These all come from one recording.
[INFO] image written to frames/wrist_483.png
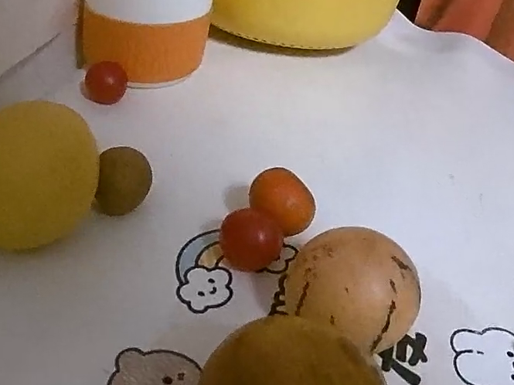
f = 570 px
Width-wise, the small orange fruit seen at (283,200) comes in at 3 cm.
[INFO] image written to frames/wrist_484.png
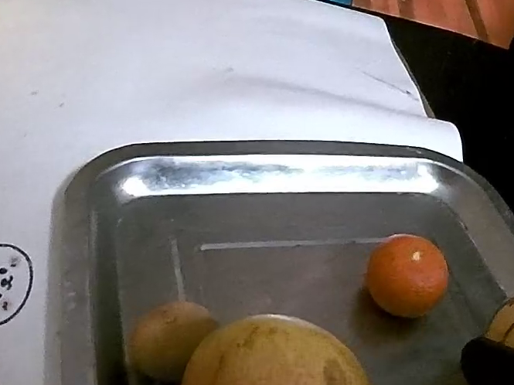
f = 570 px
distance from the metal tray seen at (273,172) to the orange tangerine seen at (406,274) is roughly 9 cm
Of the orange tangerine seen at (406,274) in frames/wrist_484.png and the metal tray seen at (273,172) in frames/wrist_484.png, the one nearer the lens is the orange tangerine.
